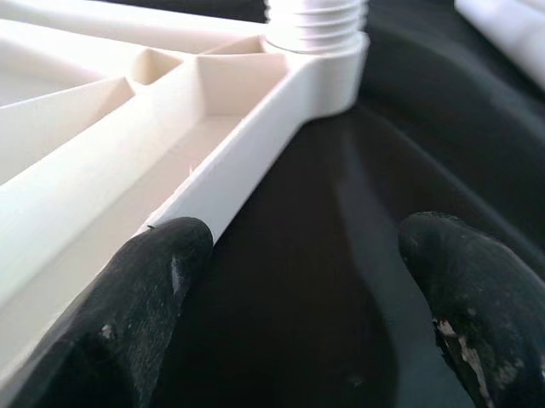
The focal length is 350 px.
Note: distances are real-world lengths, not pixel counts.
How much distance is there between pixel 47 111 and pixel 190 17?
0.346ft

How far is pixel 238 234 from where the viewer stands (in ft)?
0.431

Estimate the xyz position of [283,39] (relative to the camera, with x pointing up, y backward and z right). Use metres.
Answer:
(0.078, -0.168, 0.005)

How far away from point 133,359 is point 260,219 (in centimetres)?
8.2

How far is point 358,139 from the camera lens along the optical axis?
18.0 centimetres

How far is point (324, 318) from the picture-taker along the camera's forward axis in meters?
0.105

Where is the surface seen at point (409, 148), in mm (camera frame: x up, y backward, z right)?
(25, -172, 68)

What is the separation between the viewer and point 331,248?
126 millimetres

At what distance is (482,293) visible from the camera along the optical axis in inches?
2.47

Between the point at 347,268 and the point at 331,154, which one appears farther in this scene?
the point at 331,154

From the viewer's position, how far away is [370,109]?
200 millimetres

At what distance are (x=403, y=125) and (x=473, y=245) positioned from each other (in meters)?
0.130

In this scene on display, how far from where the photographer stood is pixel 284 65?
171mm

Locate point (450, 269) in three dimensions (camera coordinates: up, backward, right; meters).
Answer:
(-0.015, -0.071, 0.037)

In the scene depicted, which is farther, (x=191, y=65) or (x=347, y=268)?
(x=191, y=65)

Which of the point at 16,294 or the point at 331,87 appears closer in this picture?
the point at 16,294

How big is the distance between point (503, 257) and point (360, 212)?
0.247ft

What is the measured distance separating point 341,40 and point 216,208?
0.352ft

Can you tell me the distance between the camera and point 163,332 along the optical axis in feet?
0.229

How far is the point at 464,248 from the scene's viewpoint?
0.232ft

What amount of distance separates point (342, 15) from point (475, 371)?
0.486 ft
